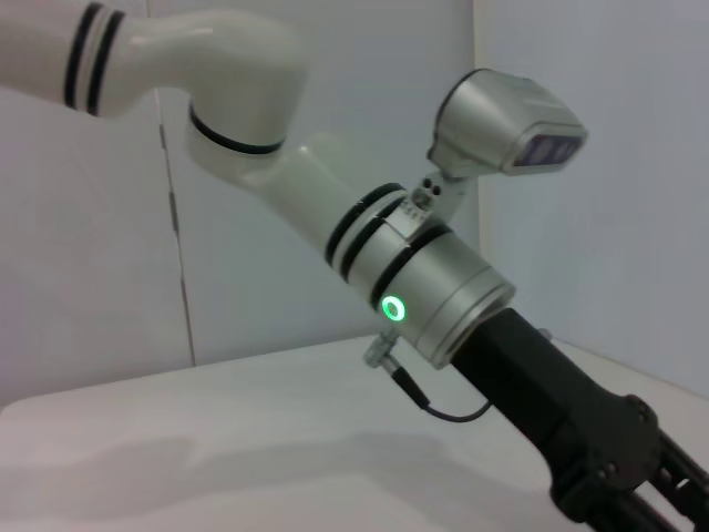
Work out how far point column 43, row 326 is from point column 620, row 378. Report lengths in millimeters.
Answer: It comes to 571 millimeters.
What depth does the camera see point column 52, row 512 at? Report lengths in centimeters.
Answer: 48.6 centimeters or so.
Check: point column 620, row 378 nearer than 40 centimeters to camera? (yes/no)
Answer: No
